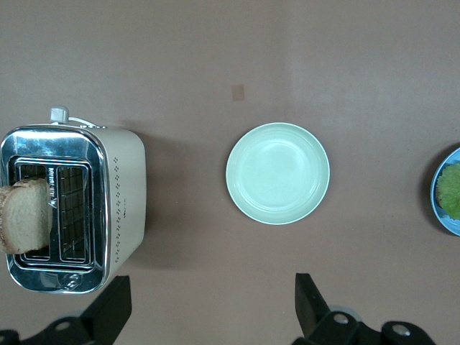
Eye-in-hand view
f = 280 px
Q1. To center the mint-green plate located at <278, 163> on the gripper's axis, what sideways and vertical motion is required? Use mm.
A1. right: 101 millimeters and up: 52 millimeters

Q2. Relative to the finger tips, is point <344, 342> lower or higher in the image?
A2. lower

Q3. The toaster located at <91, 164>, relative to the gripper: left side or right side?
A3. left

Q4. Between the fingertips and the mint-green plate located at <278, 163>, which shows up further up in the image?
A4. the mint-green plate located at <278, 163>

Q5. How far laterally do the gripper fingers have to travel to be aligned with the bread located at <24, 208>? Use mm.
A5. left: 271 millimeters

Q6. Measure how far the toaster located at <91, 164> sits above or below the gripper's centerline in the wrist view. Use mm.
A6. up: 58 millimeters

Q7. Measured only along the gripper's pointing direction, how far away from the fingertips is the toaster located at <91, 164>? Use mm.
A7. 220 millimeters

